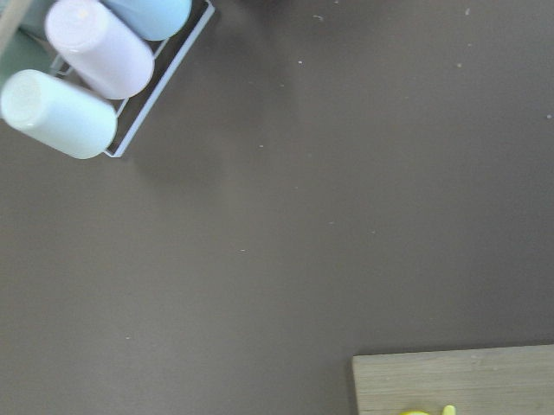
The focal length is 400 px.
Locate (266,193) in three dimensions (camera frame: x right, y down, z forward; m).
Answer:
(-0.012, -0.019, 0.447)

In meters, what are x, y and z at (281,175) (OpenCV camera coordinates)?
(0.005, -0.039, 0.446)

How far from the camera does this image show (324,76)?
44.0cm

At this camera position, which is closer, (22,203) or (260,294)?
(260,294)

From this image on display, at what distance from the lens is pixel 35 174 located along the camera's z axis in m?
0.482

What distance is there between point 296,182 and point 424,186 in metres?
0.135

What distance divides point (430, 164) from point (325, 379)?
0.256 m

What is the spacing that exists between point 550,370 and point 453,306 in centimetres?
10.1

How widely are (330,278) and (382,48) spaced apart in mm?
253

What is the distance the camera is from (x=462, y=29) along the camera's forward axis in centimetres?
41.6

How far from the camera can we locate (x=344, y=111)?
43.6 centimetres

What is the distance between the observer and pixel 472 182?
16.37 inches

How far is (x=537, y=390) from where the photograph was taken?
0.384 metres

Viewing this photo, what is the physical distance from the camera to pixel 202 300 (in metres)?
0.454

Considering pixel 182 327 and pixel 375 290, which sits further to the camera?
pixel 182 327

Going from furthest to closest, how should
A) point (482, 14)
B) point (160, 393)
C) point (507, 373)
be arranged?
point (160, 393), point (482, 14), point (507, 373)

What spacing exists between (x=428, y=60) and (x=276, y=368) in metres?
0.369

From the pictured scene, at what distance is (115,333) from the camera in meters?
0.469

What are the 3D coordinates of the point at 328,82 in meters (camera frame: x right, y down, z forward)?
(0.056, -0.139, 0.440)

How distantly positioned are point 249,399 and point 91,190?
0.989ft

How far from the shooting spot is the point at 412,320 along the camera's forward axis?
42.4 cm

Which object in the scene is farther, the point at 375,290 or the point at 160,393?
the point at 160,393

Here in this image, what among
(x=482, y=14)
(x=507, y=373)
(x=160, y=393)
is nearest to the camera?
(x=507, y=373)
